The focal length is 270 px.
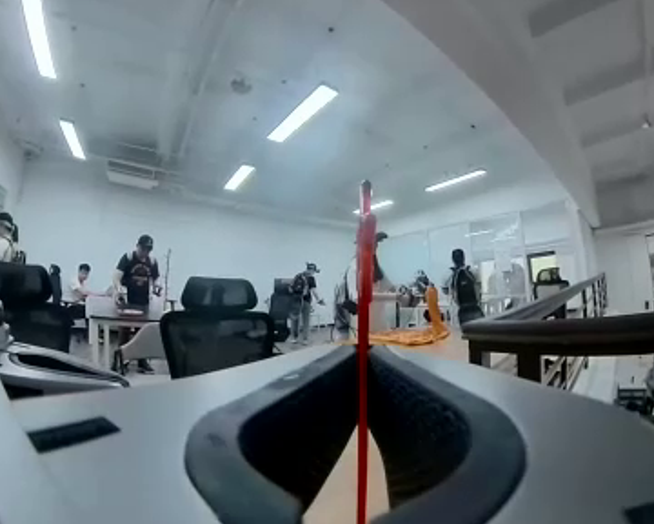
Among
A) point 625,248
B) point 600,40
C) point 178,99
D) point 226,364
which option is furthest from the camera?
point 625,248

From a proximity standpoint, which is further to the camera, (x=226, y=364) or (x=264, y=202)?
(x=264, y=202)

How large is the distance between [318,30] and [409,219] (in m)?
4.654

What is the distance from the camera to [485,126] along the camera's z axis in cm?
395.5

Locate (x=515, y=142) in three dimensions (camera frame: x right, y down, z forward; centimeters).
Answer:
(370.1, -227.2, 429.0)

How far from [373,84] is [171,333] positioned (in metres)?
3.667

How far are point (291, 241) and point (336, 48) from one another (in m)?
4.512

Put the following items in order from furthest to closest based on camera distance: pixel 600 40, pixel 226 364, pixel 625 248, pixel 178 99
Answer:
pixel 625 248, pixel 178 99, pixel 600 40, pixel 226 364

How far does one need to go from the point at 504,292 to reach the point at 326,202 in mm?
4548

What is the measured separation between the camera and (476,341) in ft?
2.227

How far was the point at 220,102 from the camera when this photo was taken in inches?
141.66

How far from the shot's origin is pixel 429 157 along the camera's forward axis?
5.312 m

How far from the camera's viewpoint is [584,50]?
1.840 m

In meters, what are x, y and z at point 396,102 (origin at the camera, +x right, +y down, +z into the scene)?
(1.022, -2.405, 3.615)

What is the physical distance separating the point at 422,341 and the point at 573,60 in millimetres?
3965

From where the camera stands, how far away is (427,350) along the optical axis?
1484 mm

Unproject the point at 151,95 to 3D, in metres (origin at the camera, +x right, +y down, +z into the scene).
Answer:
(-2.546, -2.176, 3.147)

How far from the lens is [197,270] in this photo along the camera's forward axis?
563.1 cm

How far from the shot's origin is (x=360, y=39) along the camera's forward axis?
8.044 ft

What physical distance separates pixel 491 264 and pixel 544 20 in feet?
14.628

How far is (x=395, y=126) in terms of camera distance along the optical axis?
426.4cm

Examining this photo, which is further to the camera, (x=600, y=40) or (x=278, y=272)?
(x=278, y=272)

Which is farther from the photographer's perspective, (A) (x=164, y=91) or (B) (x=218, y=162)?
(B) (x=218, y=162)
